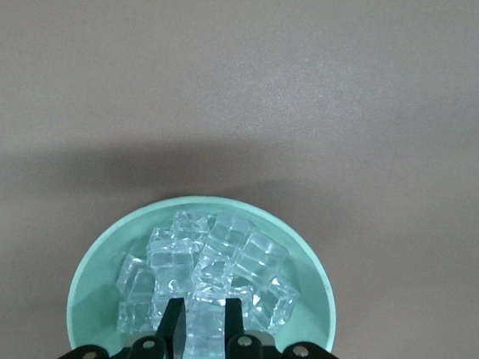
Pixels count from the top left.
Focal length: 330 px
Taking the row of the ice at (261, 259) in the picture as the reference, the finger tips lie below it.
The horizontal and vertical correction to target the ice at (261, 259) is 3.1 cm right and 2.1 cm up.
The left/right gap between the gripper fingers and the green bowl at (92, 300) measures 6.2 cm left.
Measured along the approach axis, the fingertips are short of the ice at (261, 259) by 2.8 cm.
